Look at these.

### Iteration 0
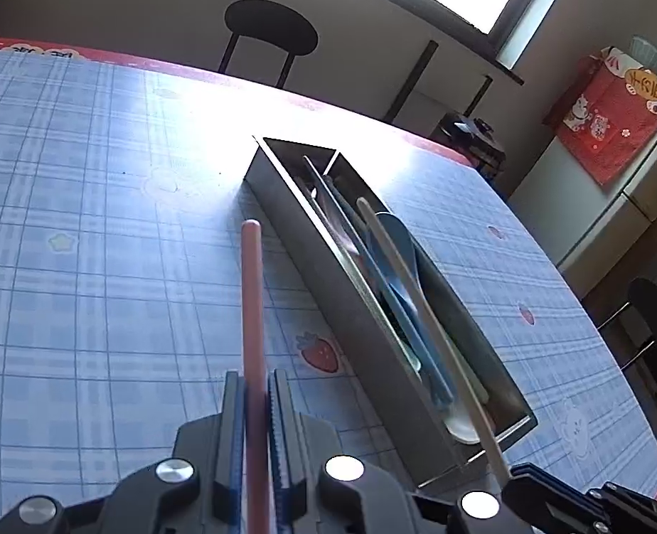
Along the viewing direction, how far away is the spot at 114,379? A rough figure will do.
7 inches
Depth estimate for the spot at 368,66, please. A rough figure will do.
54 inches
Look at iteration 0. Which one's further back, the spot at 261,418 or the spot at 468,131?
The spot at 468,131

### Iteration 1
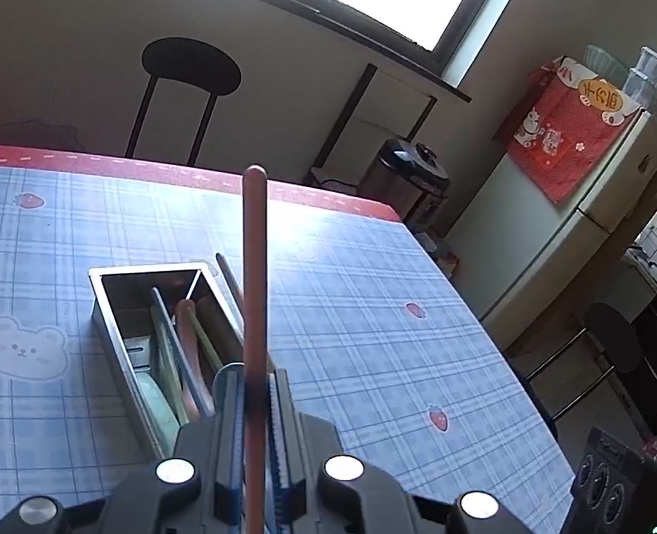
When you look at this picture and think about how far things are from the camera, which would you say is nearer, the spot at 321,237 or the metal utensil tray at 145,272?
The metal utensil tray at 145,272
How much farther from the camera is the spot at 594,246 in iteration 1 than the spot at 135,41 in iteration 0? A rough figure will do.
31 inches
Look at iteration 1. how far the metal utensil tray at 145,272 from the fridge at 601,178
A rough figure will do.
67 inches

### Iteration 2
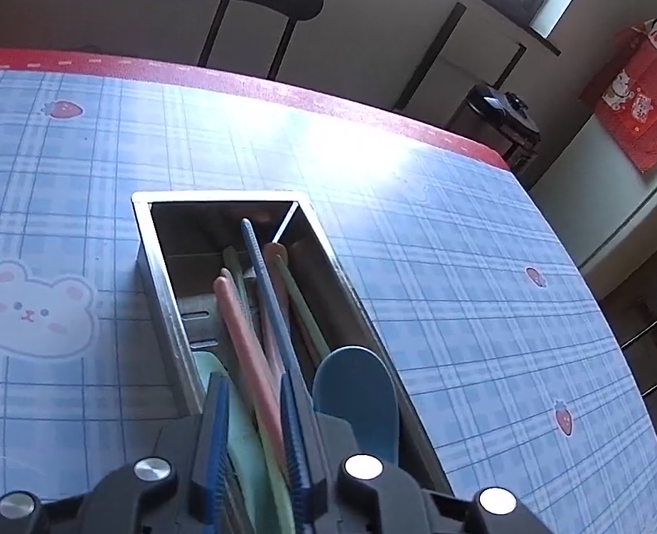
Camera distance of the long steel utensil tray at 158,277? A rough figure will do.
7 inches
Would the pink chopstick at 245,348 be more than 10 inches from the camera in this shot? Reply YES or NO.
NO
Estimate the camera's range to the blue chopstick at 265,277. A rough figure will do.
8 inches
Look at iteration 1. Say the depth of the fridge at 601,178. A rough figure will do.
57 inches
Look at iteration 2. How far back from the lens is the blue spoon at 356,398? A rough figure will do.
7 inches
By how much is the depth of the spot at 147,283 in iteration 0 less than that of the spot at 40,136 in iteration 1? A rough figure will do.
29 inches
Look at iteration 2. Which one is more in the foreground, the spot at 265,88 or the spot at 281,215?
The spot at 281,215
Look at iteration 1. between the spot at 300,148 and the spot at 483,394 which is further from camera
The spot at 300,148
